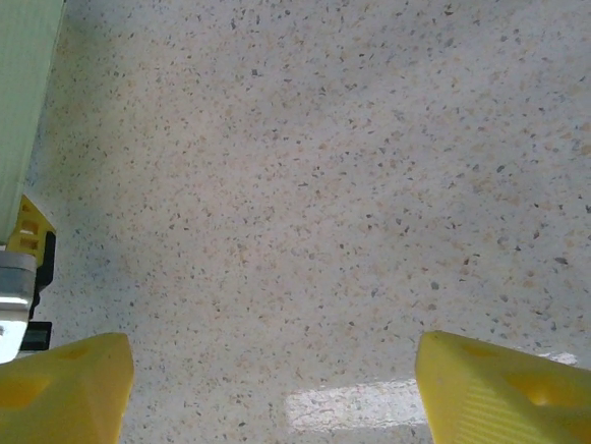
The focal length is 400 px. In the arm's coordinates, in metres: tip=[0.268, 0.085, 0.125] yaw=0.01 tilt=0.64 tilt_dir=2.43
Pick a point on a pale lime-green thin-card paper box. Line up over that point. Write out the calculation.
Pale lime-green thin-card paper box: pixel (15, 11)
Spot straight below the gripper: (387, 262)
Offset right in the picture ≈ -0.167 m
Offset up in the picture ≈ 0.128 m
Picture right, in the arm's axes = (cos(yaw), sin(yaw)) = (cos(0.01), sin(0.01)) = (1.000, 0.010)
Picture up, in the arm's axes = (-sin(yaw), cos(yaw)) = (-0.010, 1.000)
Move = offset right × picture right + offset up × picture up = -0.167 × (1.000, 0.010) + 0.128 × (-0.010, 1.000) = (-0.168, 0.126) m
Goal = tip + move = (0.268, 0.085) + (-0.168, 0.126) = (0.100, 0.211) m
Distance to move = √((-0.168)² + 0.126²) = 0.210 m
Lined up before the move (within 0.02 m)? 0.210 ≥ 0.02, so no
